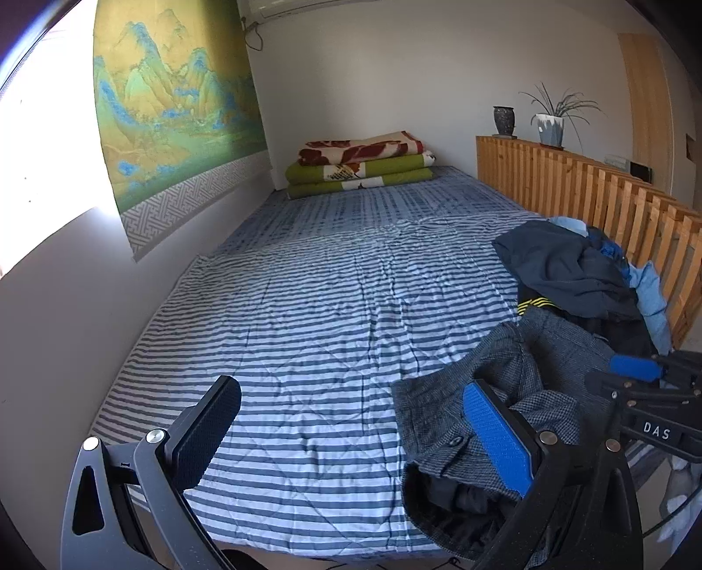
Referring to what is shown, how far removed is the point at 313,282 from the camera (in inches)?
30.28

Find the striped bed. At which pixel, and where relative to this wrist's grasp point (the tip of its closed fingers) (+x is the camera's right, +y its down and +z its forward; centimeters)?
(307, 307), offset (-10.9, -1.8, 54.4)

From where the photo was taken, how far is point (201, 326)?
696 mm

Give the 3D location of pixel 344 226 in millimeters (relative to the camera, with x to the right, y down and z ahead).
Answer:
(-30, -314, 1110)

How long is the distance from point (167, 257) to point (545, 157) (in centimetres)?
170.3

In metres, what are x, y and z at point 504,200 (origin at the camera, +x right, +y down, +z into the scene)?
(0.736, -0.481, 1.086)

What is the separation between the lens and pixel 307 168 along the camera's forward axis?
165.0 cm

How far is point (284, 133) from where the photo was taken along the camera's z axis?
1.767 meters

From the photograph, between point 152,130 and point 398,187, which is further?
point 398,187

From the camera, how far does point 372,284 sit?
69.9 cm

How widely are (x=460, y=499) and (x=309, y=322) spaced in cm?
48.4

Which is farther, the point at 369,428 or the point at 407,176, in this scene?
the point at 407,176

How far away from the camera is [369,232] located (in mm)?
994

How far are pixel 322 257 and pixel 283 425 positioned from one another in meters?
0.591

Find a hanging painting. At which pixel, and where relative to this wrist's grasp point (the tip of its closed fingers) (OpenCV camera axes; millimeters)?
(176, 110), offset (-789, -894, 666)

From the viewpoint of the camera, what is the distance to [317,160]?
5.335 feet

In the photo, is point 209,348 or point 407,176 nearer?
point 209,348

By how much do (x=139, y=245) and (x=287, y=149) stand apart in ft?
5.044

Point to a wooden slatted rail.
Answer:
(592, 193)

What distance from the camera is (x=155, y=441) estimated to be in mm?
63
